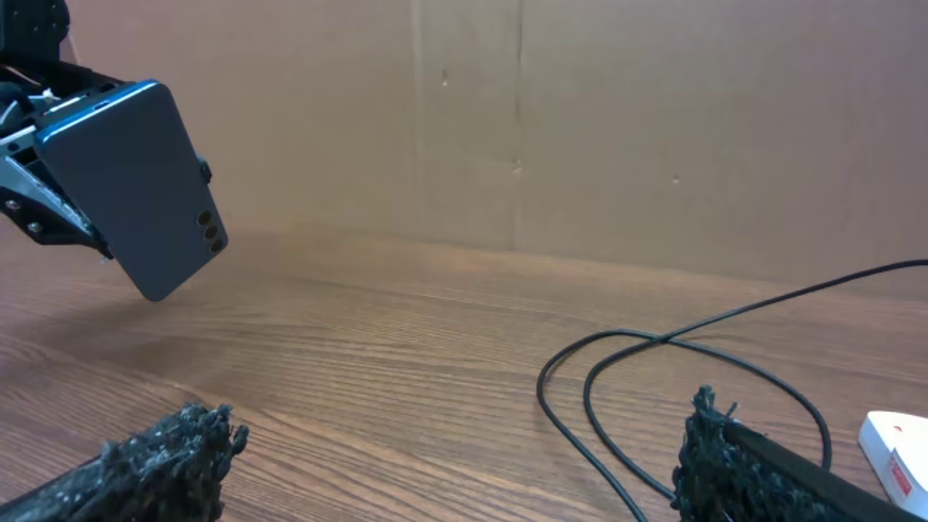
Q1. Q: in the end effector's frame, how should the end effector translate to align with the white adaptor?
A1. Right: 11.1 inches, down: 6.3 inches.

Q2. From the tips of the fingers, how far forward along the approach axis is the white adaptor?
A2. 6.4 inches.

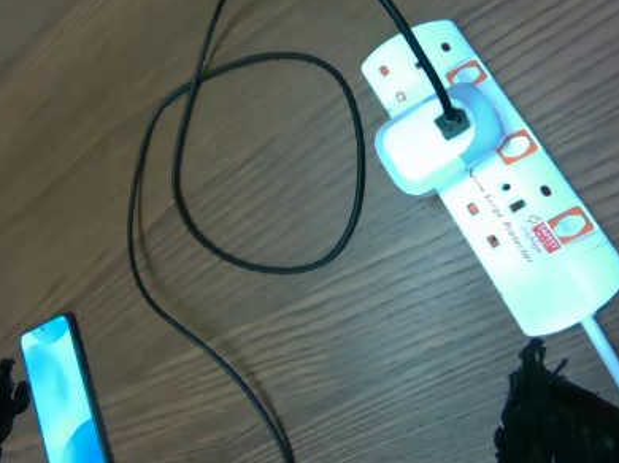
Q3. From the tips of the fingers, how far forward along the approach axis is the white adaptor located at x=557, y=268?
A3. 7.0 inches.

